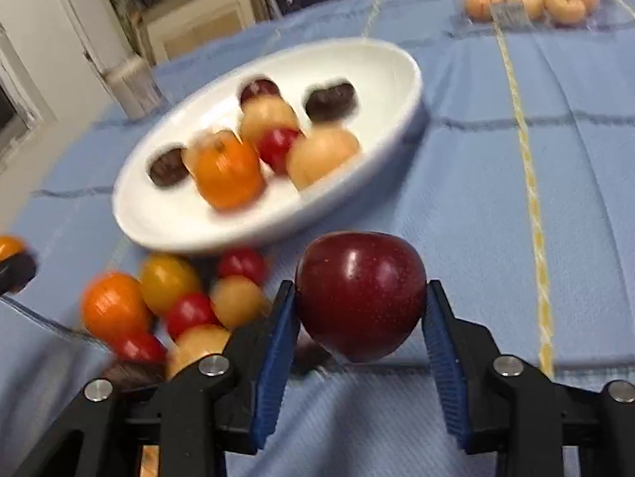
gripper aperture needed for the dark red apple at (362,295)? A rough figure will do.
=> 4 cm
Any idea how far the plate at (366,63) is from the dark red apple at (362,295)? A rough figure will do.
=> 27 cm
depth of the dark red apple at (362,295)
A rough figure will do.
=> 10 cm
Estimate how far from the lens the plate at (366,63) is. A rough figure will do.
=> 33 cm
